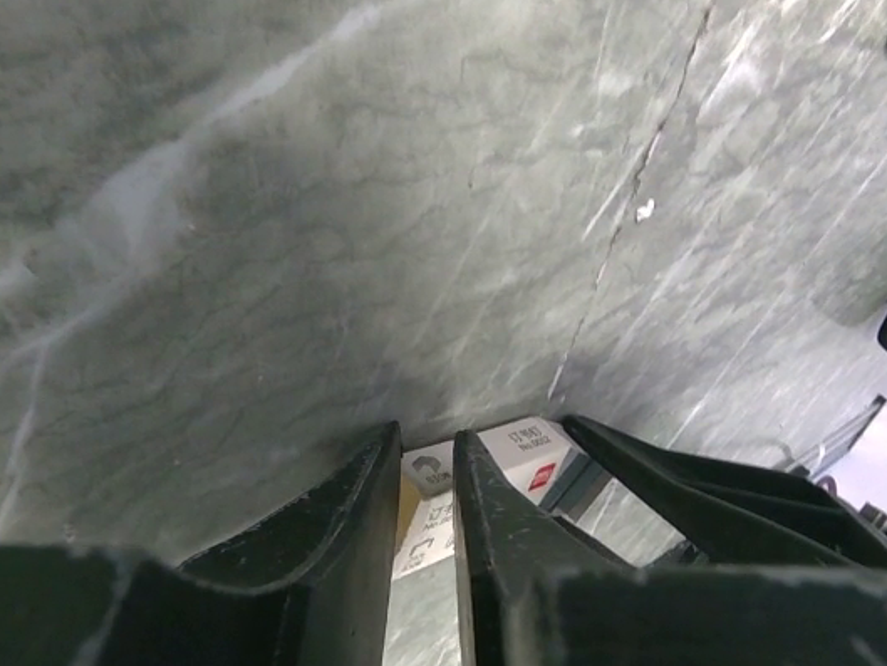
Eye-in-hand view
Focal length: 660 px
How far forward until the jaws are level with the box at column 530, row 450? Roughly 13 millimetres
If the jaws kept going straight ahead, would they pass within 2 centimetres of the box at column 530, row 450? Nope
